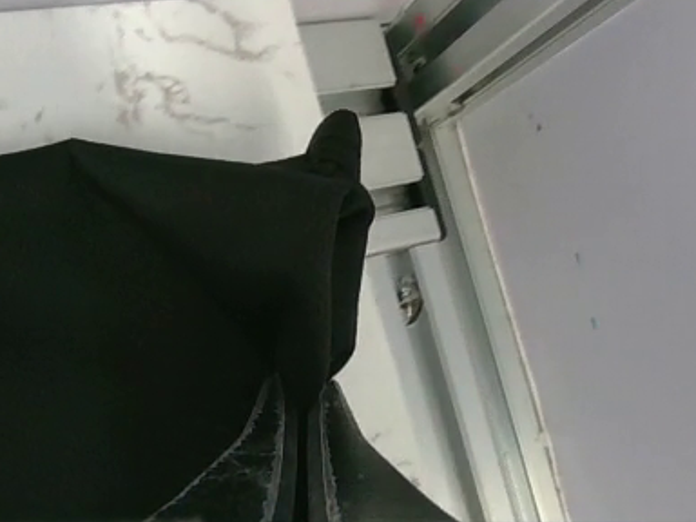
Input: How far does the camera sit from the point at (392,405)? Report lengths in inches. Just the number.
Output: 7
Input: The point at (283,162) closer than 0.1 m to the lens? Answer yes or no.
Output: No
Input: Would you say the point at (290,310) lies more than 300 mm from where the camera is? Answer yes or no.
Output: No
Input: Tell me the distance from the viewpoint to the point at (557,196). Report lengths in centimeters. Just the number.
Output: 21
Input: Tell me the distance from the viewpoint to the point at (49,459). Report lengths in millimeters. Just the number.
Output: 150
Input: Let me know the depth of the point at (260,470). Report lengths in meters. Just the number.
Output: 0.09
